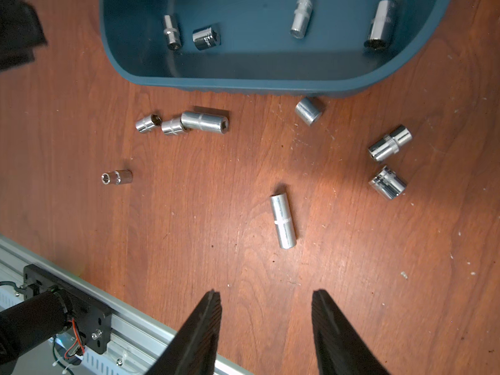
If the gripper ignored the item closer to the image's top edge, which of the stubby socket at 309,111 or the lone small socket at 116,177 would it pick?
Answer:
the lone small socket
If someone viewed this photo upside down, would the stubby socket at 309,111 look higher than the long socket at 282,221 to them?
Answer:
no
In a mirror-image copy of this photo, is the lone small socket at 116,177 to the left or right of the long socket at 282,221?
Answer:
right
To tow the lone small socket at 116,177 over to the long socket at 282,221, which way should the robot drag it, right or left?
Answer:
right
